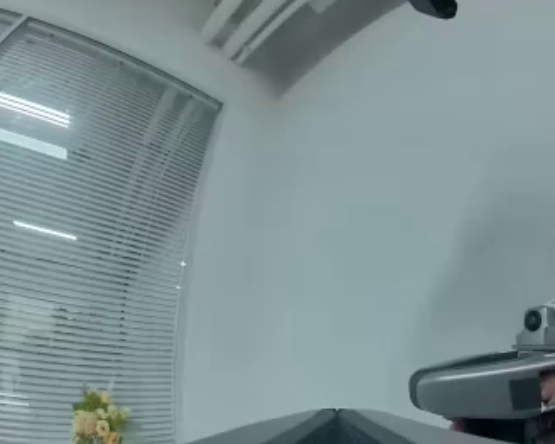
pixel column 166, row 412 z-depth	29.2 in
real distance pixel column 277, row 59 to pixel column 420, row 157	59.4 in
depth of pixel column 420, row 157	27.7 in
